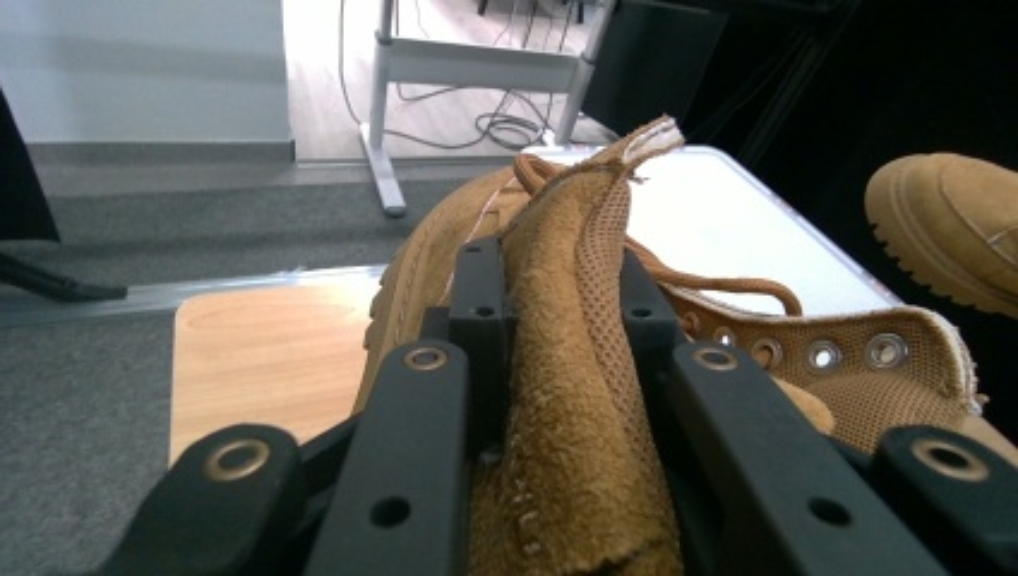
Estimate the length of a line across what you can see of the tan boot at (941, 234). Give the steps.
Real span ≈ 11.8 cm
Opposite edges: (941, 154), (941, 294)
Span in the image = 294 − 154 = 140 px
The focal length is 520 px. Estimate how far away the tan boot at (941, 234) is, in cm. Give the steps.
Depth = focal length × real span / span in the image = 520 × 11.8 / 140 = 43.8 cm
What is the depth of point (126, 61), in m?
1.297
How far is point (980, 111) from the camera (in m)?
1.140
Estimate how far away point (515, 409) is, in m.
0.079
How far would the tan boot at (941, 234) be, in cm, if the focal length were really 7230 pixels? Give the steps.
Depth = focal length × real span / span in the image = 7230 × 11.8 / 140 = 609.4 cm
